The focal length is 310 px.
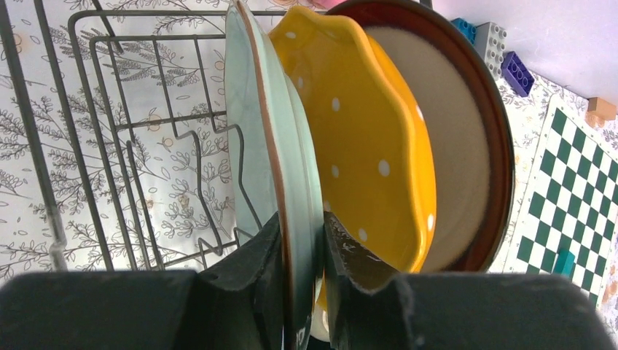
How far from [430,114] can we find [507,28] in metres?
0.327

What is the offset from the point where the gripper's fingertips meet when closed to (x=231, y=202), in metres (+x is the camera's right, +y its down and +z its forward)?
(-0.070, 0.003, 0.137)

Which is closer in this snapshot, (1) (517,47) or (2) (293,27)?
(2) (293,27)

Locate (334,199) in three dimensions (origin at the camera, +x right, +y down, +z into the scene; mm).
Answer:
(13, 12, 178)

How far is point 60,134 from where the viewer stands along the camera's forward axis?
0.228m

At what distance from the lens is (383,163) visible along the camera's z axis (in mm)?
136

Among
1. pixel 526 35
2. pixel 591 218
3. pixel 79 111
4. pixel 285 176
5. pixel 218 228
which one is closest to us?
pixel 285 176

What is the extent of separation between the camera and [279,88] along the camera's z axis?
0.112m

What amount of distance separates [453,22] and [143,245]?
1.378 feet

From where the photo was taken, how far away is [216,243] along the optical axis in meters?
0.282

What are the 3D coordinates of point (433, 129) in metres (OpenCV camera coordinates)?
(0.065, -0.026, 0.164)

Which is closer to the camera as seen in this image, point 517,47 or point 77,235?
point 77,235

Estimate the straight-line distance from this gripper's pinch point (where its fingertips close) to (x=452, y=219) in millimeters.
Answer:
82

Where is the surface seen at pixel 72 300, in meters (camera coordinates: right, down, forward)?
(-0.025, 0.013, 0.032)

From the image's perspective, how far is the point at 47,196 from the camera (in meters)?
0.226

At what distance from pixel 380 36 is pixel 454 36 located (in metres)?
0.049

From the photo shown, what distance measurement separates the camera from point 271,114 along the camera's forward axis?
4.04 inches

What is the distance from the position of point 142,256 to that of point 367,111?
0.728ft

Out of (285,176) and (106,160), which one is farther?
(106,160)

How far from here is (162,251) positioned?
26.3 cm

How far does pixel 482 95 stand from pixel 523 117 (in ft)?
1.390

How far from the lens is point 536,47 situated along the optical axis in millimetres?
421

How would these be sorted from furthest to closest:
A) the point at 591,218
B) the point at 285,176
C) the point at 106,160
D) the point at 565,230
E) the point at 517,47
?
the point at 591,218
the point at 565,230
the point at 517,47
the point at 106,160
the point at 285,176

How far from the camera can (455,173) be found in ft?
0.529

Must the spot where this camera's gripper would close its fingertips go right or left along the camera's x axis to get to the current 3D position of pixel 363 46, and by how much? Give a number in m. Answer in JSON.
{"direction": "right", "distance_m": 0.025}

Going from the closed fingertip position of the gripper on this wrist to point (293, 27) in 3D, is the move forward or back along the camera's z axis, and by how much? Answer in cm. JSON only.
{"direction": "forward", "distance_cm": 2.7}

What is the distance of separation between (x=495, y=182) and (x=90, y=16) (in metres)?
0.294
